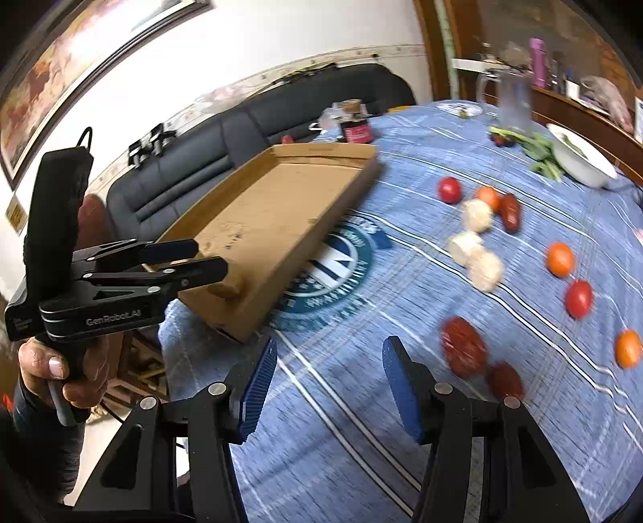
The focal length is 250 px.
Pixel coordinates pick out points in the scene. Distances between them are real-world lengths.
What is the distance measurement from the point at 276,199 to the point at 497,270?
0.285m

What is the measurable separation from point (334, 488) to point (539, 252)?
26.6 cm

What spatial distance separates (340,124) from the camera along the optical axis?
390mm

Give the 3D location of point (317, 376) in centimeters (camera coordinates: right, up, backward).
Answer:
(-0.8, -7.1, -16.7)

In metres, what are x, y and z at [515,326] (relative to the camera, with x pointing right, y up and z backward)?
(0.145, -0.038, -0.148)

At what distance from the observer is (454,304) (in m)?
0.176

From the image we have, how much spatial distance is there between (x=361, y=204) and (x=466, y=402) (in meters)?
0.257

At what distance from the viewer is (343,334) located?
185 mm

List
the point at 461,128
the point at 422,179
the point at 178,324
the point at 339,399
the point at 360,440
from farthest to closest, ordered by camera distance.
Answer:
the point at 461,128 > the point at 422,179 > the point at 178,324 > the point at 339,399 > the point at 360,440

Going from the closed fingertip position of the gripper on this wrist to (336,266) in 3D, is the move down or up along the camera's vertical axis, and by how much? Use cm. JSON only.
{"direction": "up", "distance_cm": 4.6}

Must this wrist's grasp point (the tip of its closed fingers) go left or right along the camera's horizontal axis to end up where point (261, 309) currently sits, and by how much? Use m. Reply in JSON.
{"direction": "left", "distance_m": 0.056}

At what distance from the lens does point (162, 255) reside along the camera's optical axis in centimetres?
18.3

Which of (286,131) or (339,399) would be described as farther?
(286,131)

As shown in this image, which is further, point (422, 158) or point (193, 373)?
point (422, 158)

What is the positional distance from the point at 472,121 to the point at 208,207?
569mm

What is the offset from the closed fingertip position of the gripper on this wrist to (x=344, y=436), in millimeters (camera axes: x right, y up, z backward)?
(9, -65, -4)

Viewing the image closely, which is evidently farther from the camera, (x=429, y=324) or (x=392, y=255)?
(x=392, y=255)

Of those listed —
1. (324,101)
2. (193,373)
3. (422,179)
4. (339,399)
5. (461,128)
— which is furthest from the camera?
(324,101)

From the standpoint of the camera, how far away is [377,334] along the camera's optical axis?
178 mm

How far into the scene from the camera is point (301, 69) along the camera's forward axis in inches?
40.23

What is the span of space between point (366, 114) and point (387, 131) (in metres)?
0.064

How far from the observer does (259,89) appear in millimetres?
1026

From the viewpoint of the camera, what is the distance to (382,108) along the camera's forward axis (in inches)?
42.24

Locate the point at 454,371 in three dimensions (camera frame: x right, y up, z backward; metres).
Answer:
(0.081, -0.060, -0.135)

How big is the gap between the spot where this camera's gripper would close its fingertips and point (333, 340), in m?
0.056

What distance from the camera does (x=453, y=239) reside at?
189 millimetres

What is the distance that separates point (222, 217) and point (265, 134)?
2.995 feet
